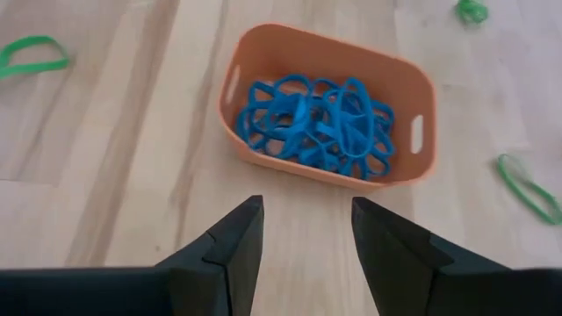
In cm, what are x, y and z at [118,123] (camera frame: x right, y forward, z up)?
(-13.2, 22.9, 2.9)

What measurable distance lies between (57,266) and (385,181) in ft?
0.806

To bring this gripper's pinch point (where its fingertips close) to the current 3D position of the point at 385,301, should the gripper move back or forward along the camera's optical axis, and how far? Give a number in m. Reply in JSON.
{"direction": "back", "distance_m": 0.029}

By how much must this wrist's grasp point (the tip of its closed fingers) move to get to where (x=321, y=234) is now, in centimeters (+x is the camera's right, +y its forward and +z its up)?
(2.1, 11.5, -4.1)

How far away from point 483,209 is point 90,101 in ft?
1.159

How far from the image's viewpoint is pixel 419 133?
0.241 meters

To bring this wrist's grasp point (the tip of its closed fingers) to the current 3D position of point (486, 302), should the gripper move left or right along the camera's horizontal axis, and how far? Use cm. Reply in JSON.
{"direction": "right", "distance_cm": 2.3}

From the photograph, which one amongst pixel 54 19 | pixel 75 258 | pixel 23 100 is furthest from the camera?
pixel 54 19

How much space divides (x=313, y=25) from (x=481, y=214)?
0.808 ft

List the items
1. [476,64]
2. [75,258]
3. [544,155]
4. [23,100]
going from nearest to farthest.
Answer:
1. [75,258]
2. [23,100]
3. [544,155]
4. [476,64]

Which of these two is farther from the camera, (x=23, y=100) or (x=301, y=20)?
(x=301, y=20)

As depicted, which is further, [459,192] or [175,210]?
[459,192]

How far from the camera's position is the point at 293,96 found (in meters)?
0.231

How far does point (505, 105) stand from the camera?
30.6cm

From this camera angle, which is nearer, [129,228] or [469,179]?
[129,228]

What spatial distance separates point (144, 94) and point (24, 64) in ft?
0.321

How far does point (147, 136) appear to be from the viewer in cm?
23.0

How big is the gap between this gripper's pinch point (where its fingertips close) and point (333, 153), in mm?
124

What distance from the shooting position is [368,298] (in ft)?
0.698

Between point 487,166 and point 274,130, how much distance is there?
21.4 centimetres

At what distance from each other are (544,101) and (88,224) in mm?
462

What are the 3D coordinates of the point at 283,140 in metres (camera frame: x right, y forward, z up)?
(0.001, 0.220, 0.015)

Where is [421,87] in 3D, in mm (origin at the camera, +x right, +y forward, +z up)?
(111, 224, 57)

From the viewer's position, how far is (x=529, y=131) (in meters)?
0.298

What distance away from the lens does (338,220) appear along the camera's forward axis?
0.230m

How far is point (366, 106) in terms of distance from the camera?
0.753 ft

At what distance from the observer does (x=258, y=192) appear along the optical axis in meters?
0.228
